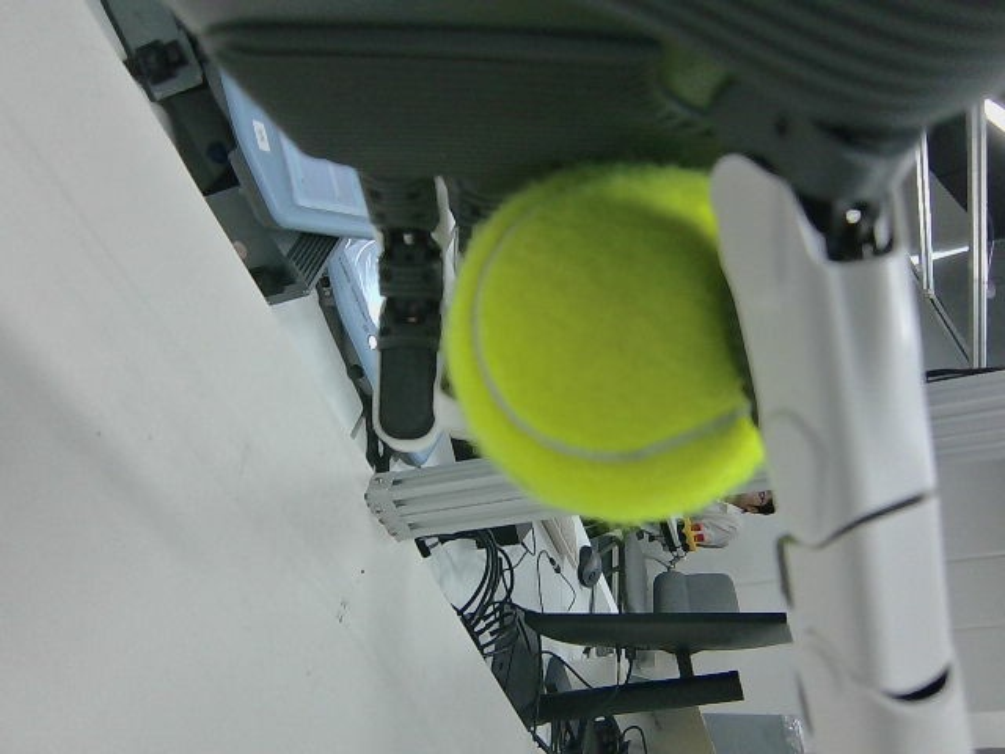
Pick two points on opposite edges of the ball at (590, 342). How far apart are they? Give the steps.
Physical size ≈ 5.5 cm
Edges: (557, 175), (627, 522)
Size in pixels = √((627 - 557)² + (522 - 175)²) = 354 px
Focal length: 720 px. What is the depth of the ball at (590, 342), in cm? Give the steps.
Depth = focal length · physical size / size in pixels = 720 · 5.5 / 354 = 11.2 cm
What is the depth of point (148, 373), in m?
0.431
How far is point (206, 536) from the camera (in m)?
0.456
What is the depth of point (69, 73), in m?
0.403
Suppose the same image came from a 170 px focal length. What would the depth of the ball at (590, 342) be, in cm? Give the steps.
Depth = focal length · physical size / size in pixels = 170 · 5.5 / 354 = 2.6 cm
